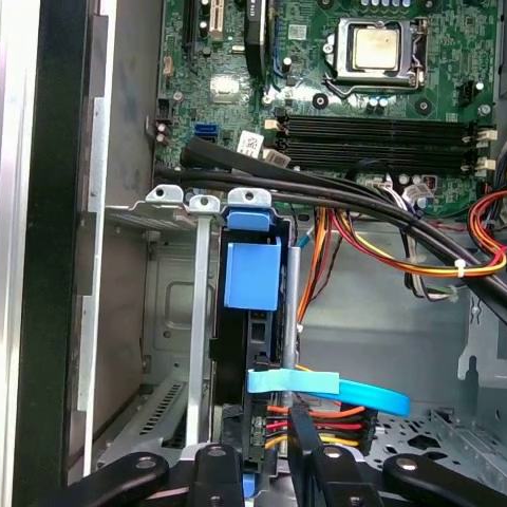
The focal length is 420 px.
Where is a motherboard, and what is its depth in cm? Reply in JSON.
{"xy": [371, 92], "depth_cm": 30.3}
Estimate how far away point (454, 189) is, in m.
0.301
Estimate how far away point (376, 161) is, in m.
0.292
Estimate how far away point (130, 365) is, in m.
0.282
